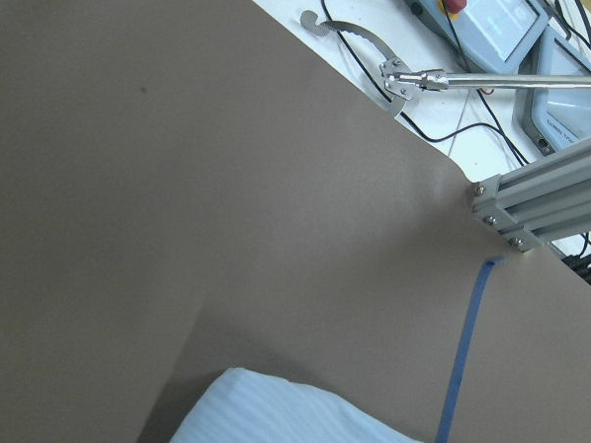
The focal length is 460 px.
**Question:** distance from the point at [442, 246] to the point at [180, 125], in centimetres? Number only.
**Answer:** 21.2

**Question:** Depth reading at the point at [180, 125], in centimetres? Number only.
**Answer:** 27.6

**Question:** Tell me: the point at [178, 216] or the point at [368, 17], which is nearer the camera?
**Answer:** point at [178, 216]

